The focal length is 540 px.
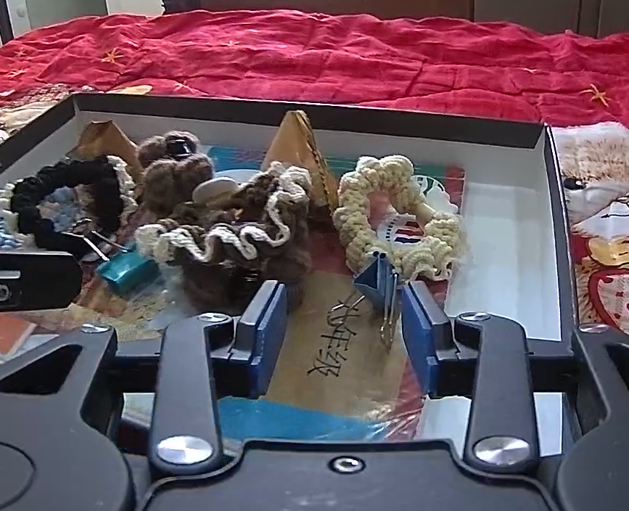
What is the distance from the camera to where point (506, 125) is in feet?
0.899

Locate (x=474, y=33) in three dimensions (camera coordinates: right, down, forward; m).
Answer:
(0.159, -0.217, 0.488)

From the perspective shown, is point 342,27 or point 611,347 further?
point 342,27

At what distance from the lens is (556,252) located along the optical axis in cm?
20.5

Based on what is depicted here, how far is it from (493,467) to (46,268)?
15.3 cm

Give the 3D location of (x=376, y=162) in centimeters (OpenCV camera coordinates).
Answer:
(2.9, -4.3, 24.9)

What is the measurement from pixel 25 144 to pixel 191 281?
193mm

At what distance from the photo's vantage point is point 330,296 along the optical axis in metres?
0.232

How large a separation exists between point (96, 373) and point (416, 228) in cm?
19.1

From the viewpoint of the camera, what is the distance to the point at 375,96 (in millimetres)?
392

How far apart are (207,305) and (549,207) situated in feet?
0.520

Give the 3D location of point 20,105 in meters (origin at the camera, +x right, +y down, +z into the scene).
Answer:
(-0.283, -0.131, 0.447)

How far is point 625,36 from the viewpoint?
1.516 feet

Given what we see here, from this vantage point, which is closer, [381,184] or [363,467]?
[363,467]

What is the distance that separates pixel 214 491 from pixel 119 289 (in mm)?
196

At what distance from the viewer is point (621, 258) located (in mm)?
233

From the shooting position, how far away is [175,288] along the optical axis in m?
0.243

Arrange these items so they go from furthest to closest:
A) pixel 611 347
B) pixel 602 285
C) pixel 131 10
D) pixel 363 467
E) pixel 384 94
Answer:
pixel 131 10 > pixel 384 94 > pixel 602 285 > pixel 611 347 > pixel 363 467

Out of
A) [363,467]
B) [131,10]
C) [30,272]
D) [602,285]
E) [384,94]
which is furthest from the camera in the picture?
[131,10]

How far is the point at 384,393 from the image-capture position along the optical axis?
191 mm

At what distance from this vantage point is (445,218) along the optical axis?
241mm

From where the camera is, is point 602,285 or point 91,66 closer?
point 602,285
